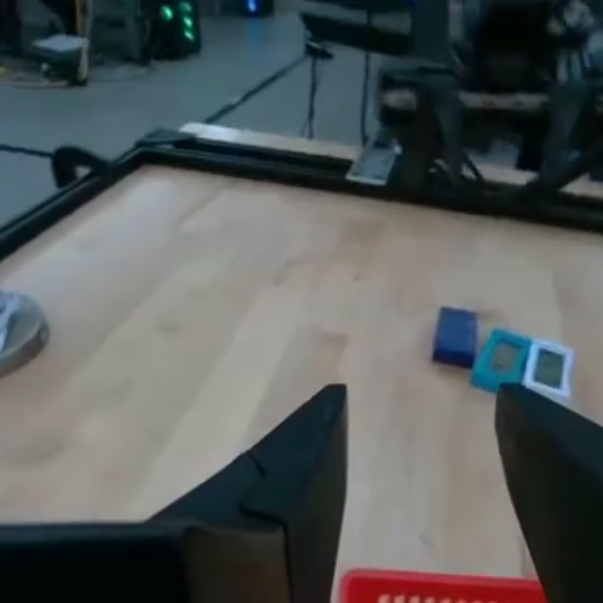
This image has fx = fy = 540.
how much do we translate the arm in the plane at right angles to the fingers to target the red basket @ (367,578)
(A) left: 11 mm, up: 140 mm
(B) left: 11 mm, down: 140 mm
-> (B)
